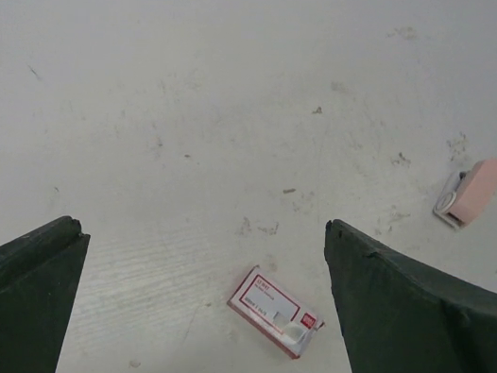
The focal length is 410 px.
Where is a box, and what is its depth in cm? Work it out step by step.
Pixel: (269, 307)
Edges: (240, 285), (310, 340)
Size in pixels = sqrt((310 - 240)**2 + (340 - 285)**2) = 89 px
Real size ~ 6.8 cm
Depth = focal length * real size / size in pixels = 410 * 6.8 / 89 = 31.3 cm
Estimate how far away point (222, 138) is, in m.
0.383
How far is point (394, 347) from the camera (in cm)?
8.9
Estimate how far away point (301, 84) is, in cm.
41.6
